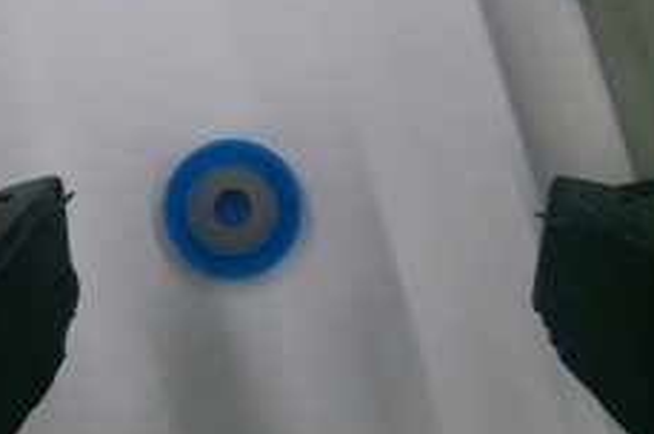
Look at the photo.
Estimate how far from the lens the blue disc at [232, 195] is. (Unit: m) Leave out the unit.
0.132
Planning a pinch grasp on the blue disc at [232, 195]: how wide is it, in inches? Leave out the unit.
1.1
